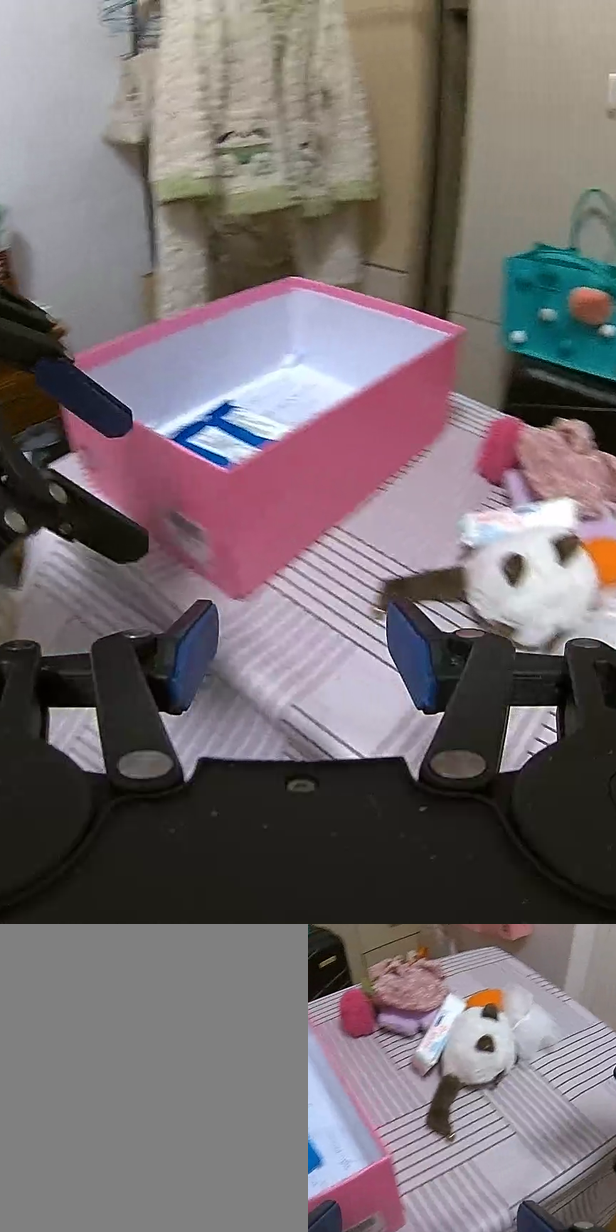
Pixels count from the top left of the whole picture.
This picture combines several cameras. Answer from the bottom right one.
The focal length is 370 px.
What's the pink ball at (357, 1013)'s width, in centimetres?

about 4.3 centimetres

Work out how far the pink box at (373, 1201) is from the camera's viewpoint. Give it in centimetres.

about 22.9 centimetres

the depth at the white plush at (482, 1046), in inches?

about 13.1 inches

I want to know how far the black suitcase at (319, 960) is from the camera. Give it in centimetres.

about 90.9 centimetres

